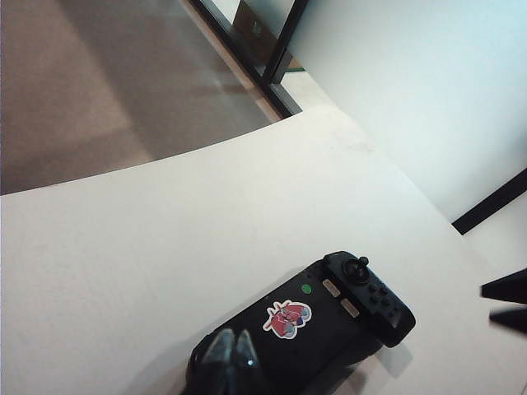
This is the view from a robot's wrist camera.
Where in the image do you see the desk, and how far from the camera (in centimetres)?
[165, 246], 37.1 centimeters

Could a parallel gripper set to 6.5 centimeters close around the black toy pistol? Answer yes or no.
I don't see the black toy pistol anywhere in the frame.

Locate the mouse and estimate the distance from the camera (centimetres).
I'd need a view that shows the mouse, and this one doesn't.

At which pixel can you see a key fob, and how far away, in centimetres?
There isn't a key fob in this view.

